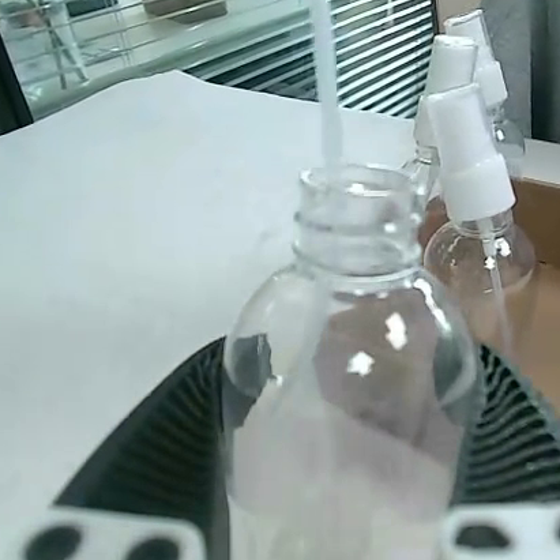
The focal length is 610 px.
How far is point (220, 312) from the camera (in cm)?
39.6
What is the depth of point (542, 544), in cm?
7.6
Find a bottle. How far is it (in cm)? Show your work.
Position in the image: (352, 374)
Opposite edges: (224, 368), (478, 368)
Size in pixels = 478 - 224 = 254 px
Physical size: about 4.6 cm
Distance from the camera = focal length * physical size / size in pixels = 610 * 4.6 / 254 = 11.0 cm
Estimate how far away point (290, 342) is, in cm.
10.3
